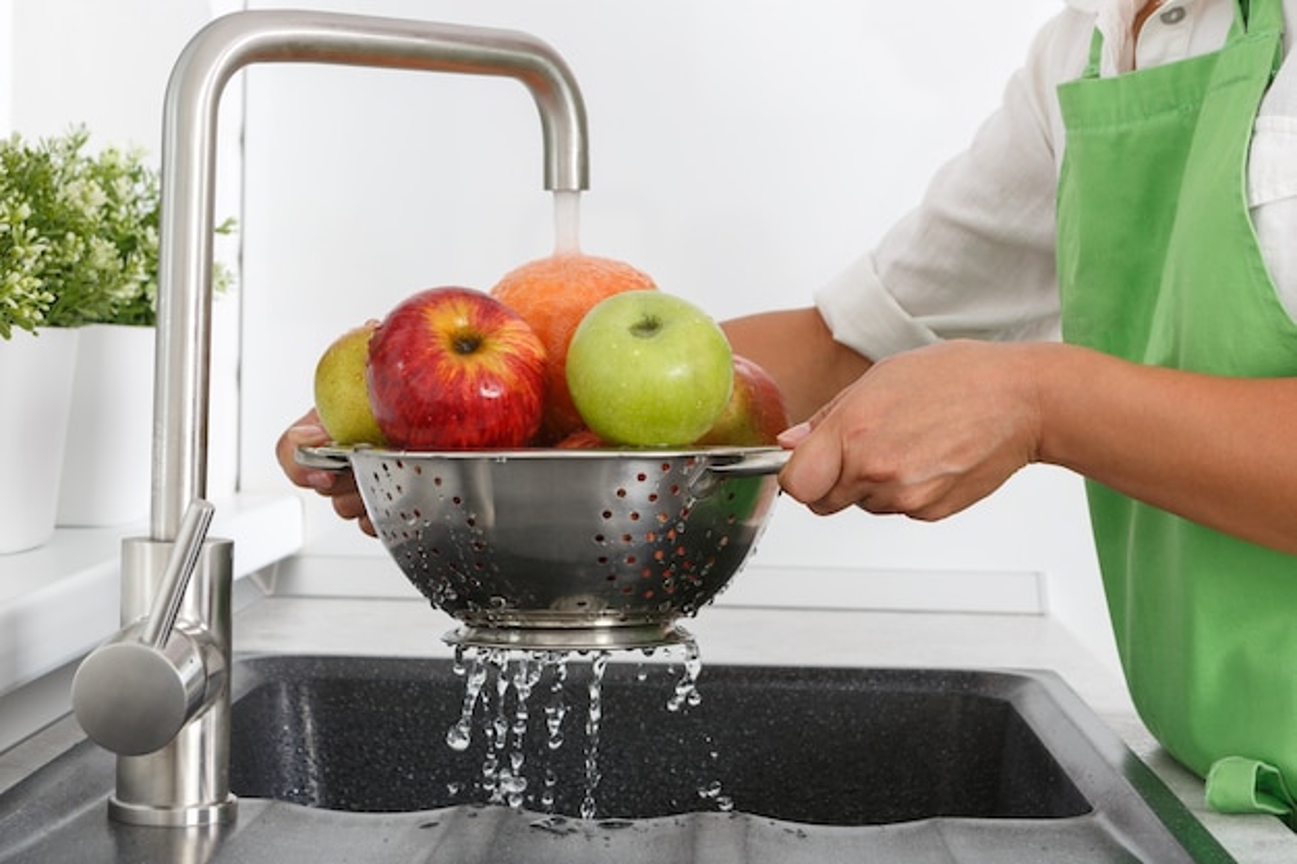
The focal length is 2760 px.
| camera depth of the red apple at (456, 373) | 122 centimeters |
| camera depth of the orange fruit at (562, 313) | 130 centimeters |
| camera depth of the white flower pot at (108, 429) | 184 centimeters |
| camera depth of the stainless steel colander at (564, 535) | 121 centimeters |
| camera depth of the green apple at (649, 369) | 120 centimeters |
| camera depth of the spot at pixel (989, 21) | 230 centimeters |
